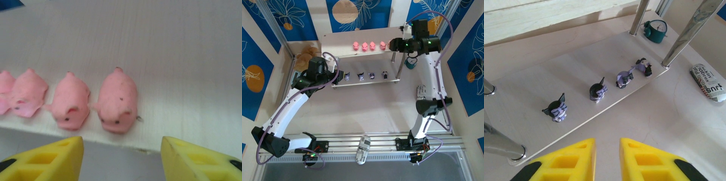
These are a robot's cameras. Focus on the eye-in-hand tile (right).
Depth to the small teal clock at (x=655, y=30), please. Reply in plain English.
Answer:
It's roughly 23.3 in from the lens.
Planning a pinch grasp: is the small teal clock at (x=655, y=30) narrower than the 1.8 in finger gap? Return a boolean.
Answer:
false
Estimate the distance between the camera and the table at (x=654, y=112). Reply in plain English.
Answer:
Roughly 18.1 in from the viewpoint.
What's the straight distance from the shelf at (x=540, y=71) over to the striped printed packet at (x=709, y=81)? Reply in plain English.
Answer:
Somewhere around 22.0 in.
distance camera the shelf at (x=540, y=71)
Reply in plain English.
Answer:
The camera is 15.0 in from the shelf at (x=540, y=71).
